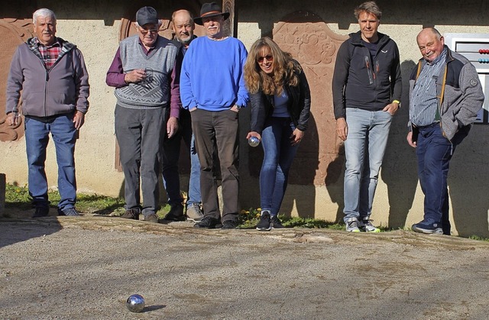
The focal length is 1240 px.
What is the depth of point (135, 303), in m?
7.408
